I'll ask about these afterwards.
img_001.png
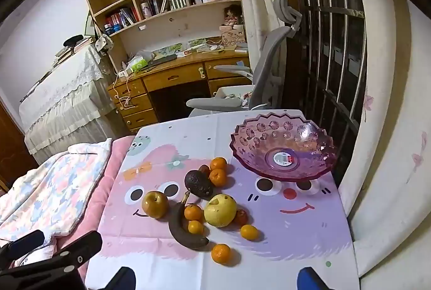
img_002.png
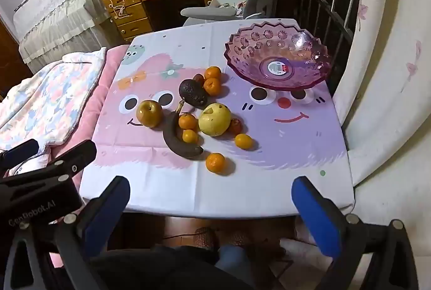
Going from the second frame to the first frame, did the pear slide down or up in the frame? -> down
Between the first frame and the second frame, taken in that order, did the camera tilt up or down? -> down
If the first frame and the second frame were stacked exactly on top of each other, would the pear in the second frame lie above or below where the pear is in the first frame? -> above
